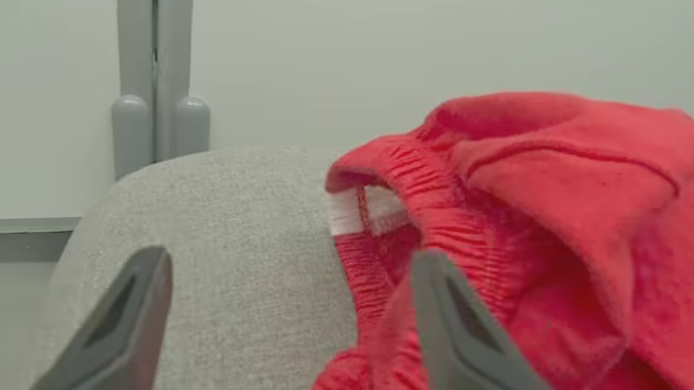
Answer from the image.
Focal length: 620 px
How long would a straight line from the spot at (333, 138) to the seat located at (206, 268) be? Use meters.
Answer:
~0.493 m
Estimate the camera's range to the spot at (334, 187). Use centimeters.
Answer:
~25.1 cm
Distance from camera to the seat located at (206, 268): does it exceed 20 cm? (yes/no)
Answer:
yes
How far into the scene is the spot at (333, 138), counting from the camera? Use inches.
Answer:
~28.9 in
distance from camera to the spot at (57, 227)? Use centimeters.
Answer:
~69.4 cm
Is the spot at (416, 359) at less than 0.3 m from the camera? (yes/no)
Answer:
yes
